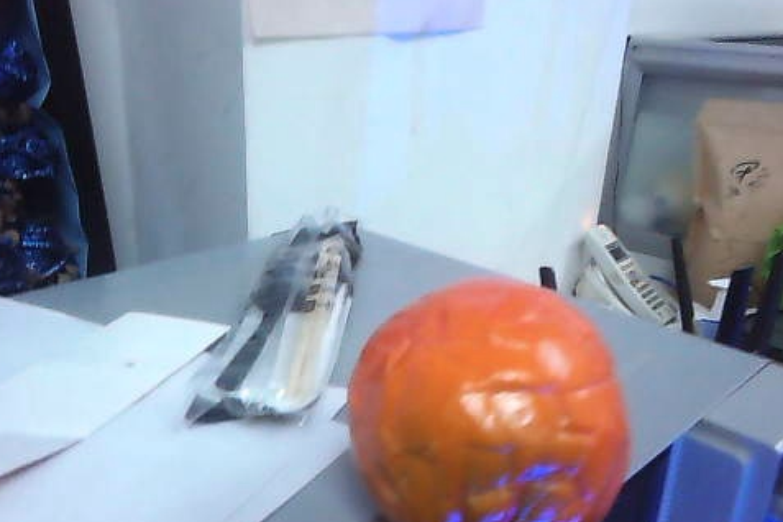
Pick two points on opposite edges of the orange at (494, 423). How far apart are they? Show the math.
Actual size ≈ 7.0 cm
Edge pixels: (353, 447), (623, 402)
Size in the image = √((623 − 353)² + (447 − 402)²) = 274 px
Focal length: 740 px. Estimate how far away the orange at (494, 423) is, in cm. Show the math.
Depth = focal length × actual size / size in the image = 740 × 7.0 / 274 = 18.9 cm
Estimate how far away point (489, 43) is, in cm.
76.1
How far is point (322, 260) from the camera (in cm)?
39.2
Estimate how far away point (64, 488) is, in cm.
22.8
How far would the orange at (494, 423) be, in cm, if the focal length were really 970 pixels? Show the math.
Depth = focal length × actual size / size in the image = 970 × 7.0 / 274 = 24.8 cm
